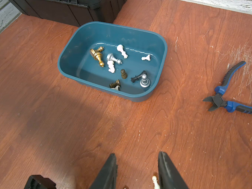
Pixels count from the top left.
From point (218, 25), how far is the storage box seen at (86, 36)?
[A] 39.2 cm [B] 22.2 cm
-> [A] 39.2 cm
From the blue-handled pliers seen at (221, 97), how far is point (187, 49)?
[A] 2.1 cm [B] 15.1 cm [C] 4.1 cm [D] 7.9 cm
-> [B] 15.1 cm
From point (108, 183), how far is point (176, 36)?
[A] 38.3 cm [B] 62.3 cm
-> [A] 38.3 cm
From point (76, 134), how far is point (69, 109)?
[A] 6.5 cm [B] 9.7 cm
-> [A] 6.5 cm
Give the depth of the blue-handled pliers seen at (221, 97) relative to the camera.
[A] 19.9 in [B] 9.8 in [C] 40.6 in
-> [B] 9.8 in
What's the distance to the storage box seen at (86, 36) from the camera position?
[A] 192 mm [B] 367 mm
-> [B] 367 mm
